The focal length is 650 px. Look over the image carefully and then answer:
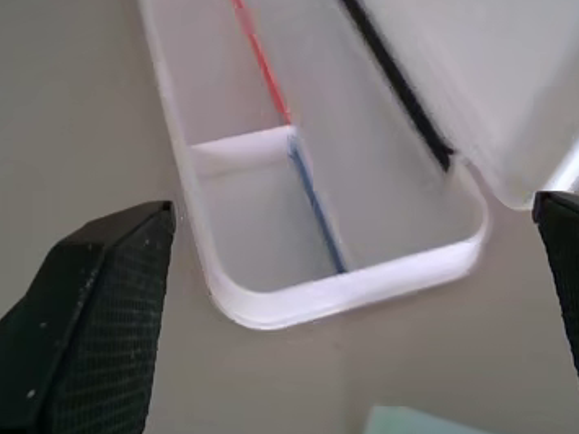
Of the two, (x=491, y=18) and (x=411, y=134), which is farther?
(x=411, y=134)

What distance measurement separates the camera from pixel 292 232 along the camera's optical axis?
0.679ft

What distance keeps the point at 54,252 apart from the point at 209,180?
0.145 metres

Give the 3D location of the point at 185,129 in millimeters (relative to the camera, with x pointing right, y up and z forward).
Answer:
(-38, 32, 233)

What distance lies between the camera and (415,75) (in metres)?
0.223

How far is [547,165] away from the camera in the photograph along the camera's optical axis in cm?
16.5

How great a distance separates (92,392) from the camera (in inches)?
2.65

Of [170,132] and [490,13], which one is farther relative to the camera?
[170,132]

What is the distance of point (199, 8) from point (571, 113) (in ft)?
0.565

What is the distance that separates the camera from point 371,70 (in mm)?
246

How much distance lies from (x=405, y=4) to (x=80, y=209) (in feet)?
0.435

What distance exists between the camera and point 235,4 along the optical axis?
10.75 inches

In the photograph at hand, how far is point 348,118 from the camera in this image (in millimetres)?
231

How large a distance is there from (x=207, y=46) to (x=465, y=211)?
4.86 inches

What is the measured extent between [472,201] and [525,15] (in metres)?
0.062

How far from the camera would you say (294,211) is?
0.693 feet

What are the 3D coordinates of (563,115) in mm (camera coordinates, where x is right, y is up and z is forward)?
(68, 25, 157)

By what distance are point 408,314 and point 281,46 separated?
12.3 centimetres

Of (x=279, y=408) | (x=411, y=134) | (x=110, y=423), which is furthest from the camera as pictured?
(x=411, y=134)

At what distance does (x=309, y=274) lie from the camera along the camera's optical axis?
0.647 ft

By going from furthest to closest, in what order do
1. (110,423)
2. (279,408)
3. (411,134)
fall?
(411,134), (279,408), (110,423)

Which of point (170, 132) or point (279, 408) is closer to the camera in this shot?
point (279, 408)

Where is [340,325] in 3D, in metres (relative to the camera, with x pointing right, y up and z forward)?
(0.015, -0.031, 0.187)
